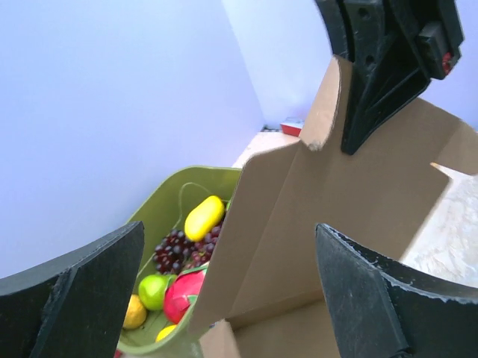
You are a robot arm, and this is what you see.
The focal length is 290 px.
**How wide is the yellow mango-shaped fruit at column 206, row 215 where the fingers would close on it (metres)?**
Probably around 0.057 metres.

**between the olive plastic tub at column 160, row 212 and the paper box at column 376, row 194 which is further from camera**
My answer is the olive plastic tub.

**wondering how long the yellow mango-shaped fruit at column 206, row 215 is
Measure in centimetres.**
around 10.8 centimetres

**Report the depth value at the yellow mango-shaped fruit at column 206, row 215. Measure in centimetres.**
63.1 centimetres.

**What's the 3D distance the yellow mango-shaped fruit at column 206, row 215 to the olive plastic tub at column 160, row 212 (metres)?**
That's roughly 0.127 metres.

